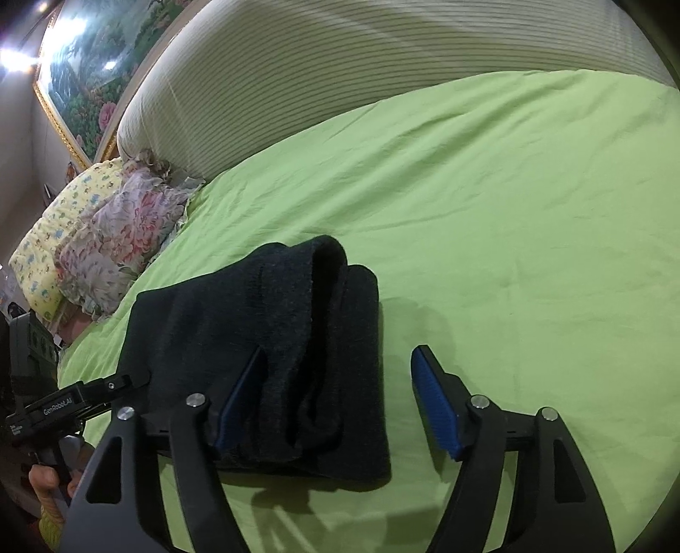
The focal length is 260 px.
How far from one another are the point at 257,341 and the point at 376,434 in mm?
68

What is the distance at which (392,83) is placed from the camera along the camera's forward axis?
30.4cm

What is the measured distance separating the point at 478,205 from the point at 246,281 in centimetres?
17.0

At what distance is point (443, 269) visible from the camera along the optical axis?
160 millimetres

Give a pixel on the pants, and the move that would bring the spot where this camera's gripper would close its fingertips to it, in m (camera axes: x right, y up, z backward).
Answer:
(276,349), offset (-0.027, 0.009, 0.026)

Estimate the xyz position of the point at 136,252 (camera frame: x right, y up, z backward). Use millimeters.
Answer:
(-482, 70, -485)

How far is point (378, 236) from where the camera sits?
8.25 inches

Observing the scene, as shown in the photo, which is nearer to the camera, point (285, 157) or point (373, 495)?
point (373, 495)

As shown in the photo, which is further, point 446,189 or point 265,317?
point 446,189

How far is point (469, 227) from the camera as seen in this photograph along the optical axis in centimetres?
16.8

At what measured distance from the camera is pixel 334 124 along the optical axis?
352 millimetres

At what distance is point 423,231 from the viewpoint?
189mm

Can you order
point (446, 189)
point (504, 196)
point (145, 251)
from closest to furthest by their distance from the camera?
point (504, 196) → point (446, 189) → point (145, 251)

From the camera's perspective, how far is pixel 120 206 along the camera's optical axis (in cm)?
46.5

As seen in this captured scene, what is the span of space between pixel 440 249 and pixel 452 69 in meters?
0.318

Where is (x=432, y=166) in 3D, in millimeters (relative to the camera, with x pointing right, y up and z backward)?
(90, 111, -223)

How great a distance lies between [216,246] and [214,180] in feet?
0.848

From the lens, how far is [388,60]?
0.277 meters
